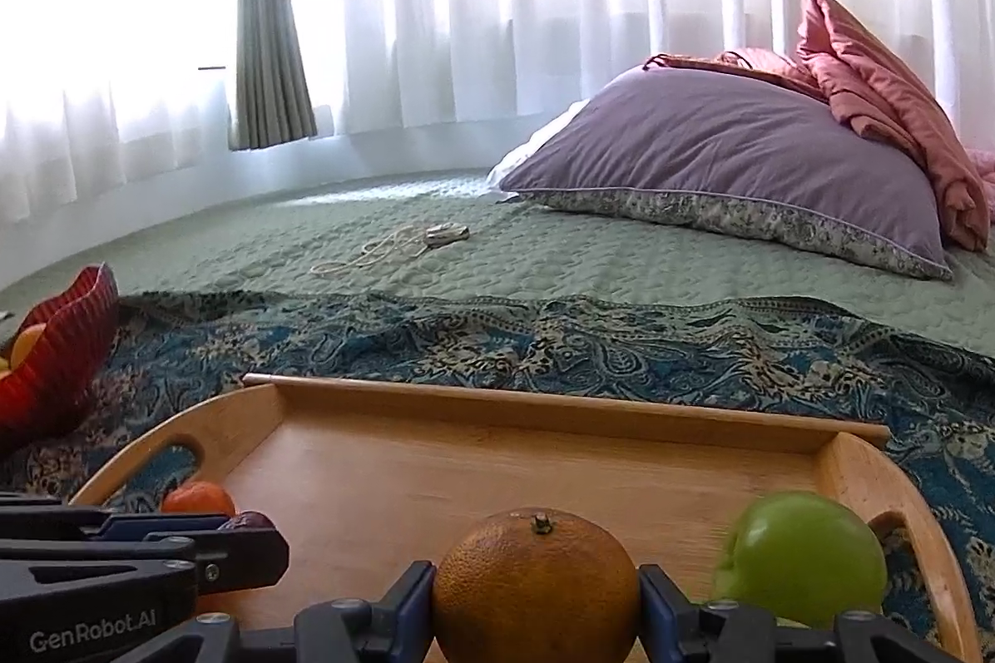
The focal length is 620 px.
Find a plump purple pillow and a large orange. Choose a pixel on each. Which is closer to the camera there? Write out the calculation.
Plump purple pillow: at (712, 151), depth ≈ 76.8 cm
Large orange: at (537, 598), depth ≈ 11.3 cm
Depths: 11.3 < 76.8
Closer to the camera: large orange
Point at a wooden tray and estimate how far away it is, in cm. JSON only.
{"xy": [370, 477], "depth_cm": 29.2}
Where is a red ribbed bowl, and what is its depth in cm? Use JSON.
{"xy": [42, 399], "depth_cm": 32.8}
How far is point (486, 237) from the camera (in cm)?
78.7
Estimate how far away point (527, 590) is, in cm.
11.4
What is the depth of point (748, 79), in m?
0.843
